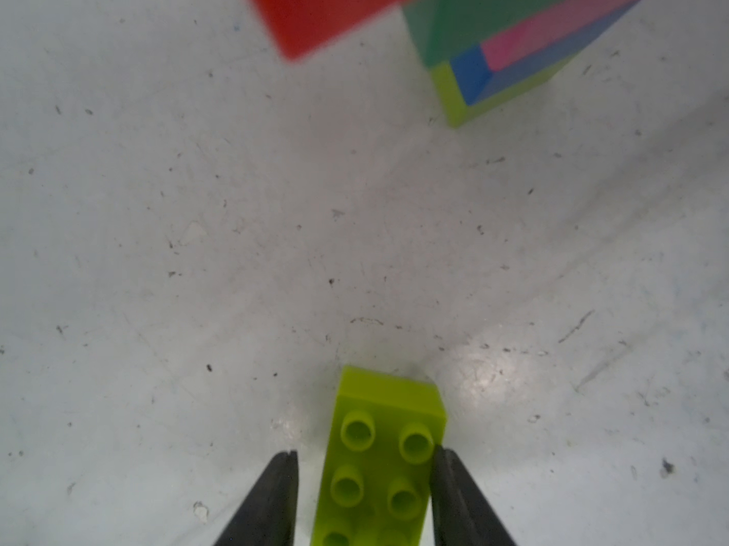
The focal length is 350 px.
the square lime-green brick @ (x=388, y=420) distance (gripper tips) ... 15mm
